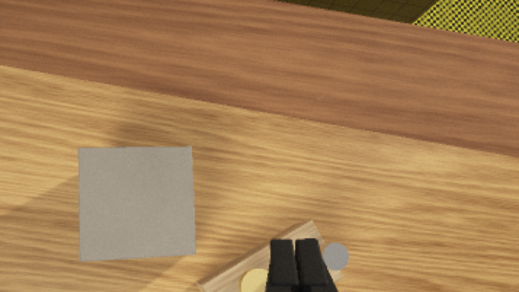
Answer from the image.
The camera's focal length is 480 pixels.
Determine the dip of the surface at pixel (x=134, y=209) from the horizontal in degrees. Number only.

0

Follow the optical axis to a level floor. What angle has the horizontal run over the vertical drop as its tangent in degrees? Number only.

18

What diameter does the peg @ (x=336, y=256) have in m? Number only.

0.014

